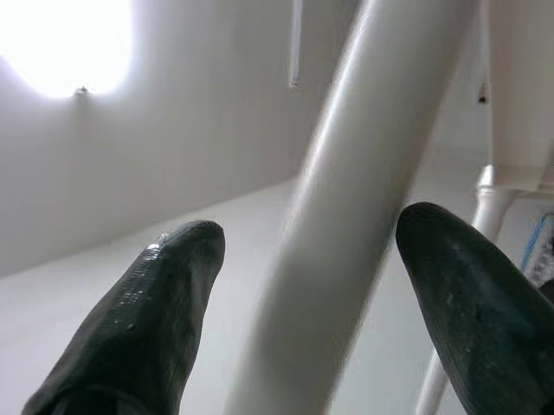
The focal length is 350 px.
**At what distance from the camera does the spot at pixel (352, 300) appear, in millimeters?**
about 96 mm

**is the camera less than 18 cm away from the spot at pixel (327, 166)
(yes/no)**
yes

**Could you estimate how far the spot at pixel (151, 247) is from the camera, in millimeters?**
about 75 mm

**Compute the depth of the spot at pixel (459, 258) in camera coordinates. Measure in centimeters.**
about 7.0 cm

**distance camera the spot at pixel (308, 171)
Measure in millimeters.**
about 101 mm

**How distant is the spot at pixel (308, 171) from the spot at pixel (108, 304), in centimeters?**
about 6.2 cm

